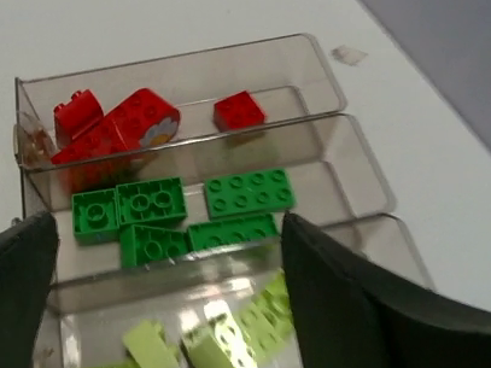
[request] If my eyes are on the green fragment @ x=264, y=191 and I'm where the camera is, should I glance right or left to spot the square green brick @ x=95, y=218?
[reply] left
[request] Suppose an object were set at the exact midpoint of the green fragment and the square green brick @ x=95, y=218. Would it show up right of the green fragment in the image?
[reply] no
